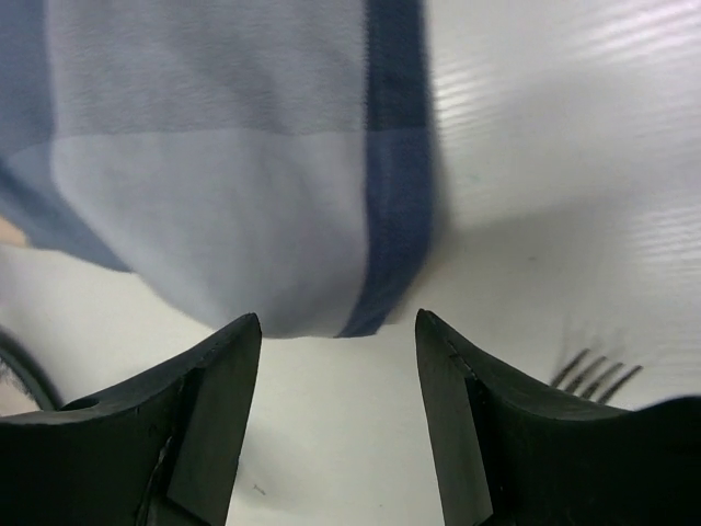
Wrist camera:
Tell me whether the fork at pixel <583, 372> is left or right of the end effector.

right

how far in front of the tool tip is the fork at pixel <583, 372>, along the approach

5 millimeters

